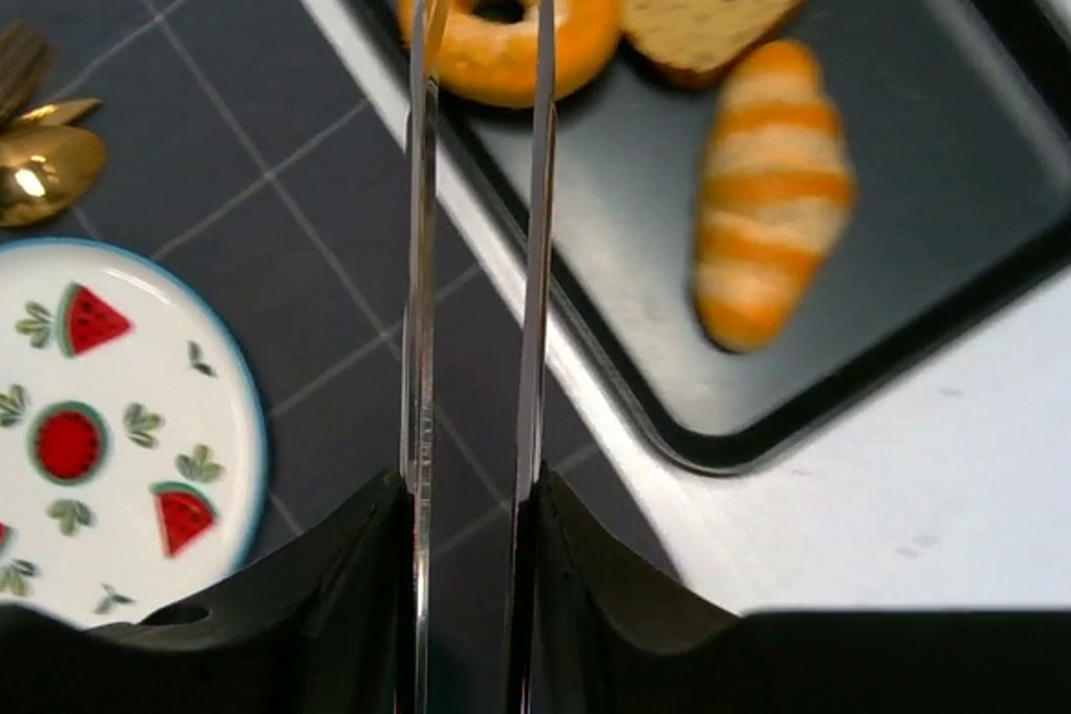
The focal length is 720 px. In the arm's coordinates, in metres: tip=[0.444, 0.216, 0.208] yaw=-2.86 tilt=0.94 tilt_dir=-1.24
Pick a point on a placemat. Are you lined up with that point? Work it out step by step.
Placemat: at (253, 178)
Where the gripper would land, going straight down: (513, 460)
Gap right in the image: about -0.127 m
Gap up in the image: about 0.134 m
Image right, in the arm's axes = (cos(yaw), sin(yaw)) = (cos(-2.86), sin(-2.86)) = (-0.961, -0.278)
Image up, in the arm's axes = (-sin(yaw), cos(yaw)) = (0.278, -0.961)
Move = gap right * image right + gap up * image up = -0.127 * (-0.961, -0.278) + 0.134 * (0.278, -0.961) = (0.159, -0.093) m
New position = tip + move = (0.444, 0.216) + (0.159, -0.093) = (0.603, 0.123) m
Distance to move = sqrt(0.159^2 + (-0.093)^2) = 0.184 m
Lined up (within 0.02 m)? 0.184 >= 0.02, so no
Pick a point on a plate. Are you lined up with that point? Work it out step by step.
Plate: at (90, 450)
Where the gripper would land, going straight down: (513, 460)
Gap right in the image: about -0.206 m
Gap up in the image: about 0.002 m
Image right, in the arm's axes = (cos(yaw), sin(yaw)) = (cos(-2.86), sin(-2.86)) = (-0.961, -0.278)
Image up, in the arm's axes = (-sin(yaw), cos(yaw)) = (0.278, -0.961)
Move = gap right * image right + gap up * image up = -0.206 * (-0.961, -0.278) + 0.002 * (0.278, -0.961) = (0.199, 0.055) m
New position = tip + move = (0.444, 0.216) + (0.199, 0.055) = (0.643, 0.271) m
Distance to move = sqrt(0.199^2 + 0.055^2) = 0.206 m
Lined up (within 0.02 m)? 0.206 >= 0.02, so no
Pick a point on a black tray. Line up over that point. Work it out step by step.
Black tray: at (960, 87)
Where the gripper would land, going straight down: (513, 460)
Gap right in the image: about 0.199 m
Gap up in the image: about 0.169 m
Image right, in the arm's axes = (cos(yaw), sin(yaw)) = (cos(-2.86), sin(-2.86)) = (-0.961, -0.278)
Image up, in the arm's axes = (-sin(yaw), cos(yaw)) = (0.278, -0.961)
Move = gap right * image right + gap up * image up = 0.199 * (-0.961, -0.278) + 0.169 * (0.278, -0.961) = (-0.144, -0.218) m
New position = tip + move = (0.444, 0.216) + (-0.144, -0.218) = (0.300, -0.002) m
Distance to move = sqrt((-0.144)^2 + (-0.218)^2) = 0.261 m
Lined up to begin with (within 0.02 m)? 0.261 >= 0.02, so no
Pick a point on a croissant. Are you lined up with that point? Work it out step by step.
Croissant: at (780, 178)
Where the gripper would land, going straight down: (513, 460)
Gap right in the image: about 0.109 m
Gap up in the image: about 0.116 m
Image right, in the arm's axes = (cos(yaw), sin(yaw)) = (cos(-2.86), sin(-2.86)) = (-0.961, -0.278)
Image up, in the arm's axes = (-sin(yaw), cos(yaw)) = (0.278, -0.961)
Move = gap right * image right + gap up * image up = 0.109 * (-0.961, -0.278) + 0.116 * (0.278, -0.961) = (-0.073, -0.142) m
New position = tip + move = (0.444, 0.216) + (-0.073, -0.142) = (0.371, 0.074) m
Distance to move = sqrt((-0.073)^2 + (-0.142)^2) = 0.160 m
Lined up (within 0.02 m)? 0.160 >= 0.02, so no
